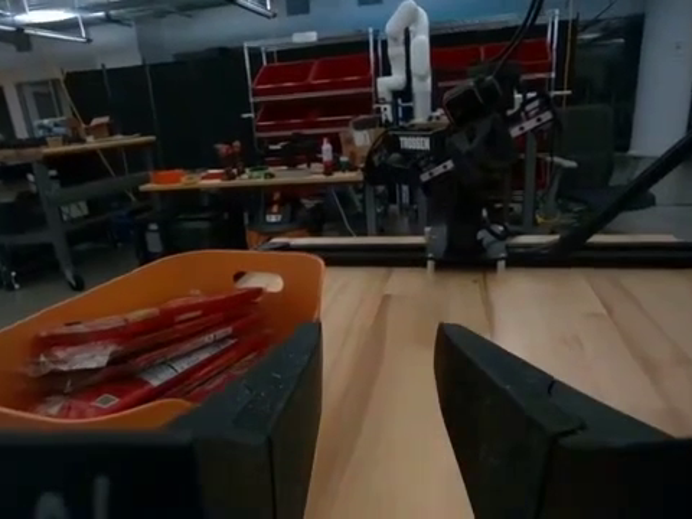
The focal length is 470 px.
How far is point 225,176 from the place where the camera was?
2.969 meters

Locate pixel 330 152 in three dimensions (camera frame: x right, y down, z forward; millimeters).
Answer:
(-96, -679, 2964)

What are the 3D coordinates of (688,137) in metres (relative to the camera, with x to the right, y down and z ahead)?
(0.481, -0.171, 0.652)

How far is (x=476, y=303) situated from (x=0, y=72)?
579.2cm

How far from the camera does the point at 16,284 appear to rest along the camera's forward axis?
130.99 inches

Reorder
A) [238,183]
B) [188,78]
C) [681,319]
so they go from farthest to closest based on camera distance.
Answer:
[188,78]
[238,183]
[681,319]

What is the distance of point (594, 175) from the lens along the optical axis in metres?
3.334

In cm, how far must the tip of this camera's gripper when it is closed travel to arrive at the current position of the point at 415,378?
35.7

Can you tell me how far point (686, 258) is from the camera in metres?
0.685

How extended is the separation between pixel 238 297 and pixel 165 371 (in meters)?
0.101

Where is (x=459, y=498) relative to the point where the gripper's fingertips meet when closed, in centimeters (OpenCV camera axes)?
(6.6, 13.9, 19.8)

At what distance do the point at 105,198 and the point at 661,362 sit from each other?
148.42 inches

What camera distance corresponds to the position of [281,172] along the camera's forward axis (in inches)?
115.79

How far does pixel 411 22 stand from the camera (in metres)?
2.275

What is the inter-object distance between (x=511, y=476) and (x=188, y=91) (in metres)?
4.175

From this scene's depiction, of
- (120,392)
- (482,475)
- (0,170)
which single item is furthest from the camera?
(0,170)

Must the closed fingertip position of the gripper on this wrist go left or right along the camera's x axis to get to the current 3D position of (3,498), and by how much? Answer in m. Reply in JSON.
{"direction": "left", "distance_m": 0.035}

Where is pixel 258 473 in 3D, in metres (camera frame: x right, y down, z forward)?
(-0.010, 0.024, 0.052)

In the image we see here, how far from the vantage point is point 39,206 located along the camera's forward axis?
10.512 ft

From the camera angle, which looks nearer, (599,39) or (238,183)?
(238,183)

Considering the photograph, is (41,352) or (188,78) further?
(188,78)

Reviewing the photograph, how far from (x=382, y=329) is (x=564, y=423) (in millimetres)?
496

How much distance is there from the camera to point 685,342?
0.479m

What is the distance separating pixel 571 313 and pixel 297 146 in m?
2.764

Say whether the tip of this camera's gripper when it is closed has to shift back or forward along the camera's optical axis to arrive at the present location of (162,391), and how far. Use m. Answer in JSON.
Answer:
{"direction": "forward", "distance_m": 0.214}

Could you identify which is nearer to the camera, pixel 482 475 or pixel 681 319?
pixel 482 475

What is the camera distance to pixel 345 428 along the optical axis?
38.3 centimetres
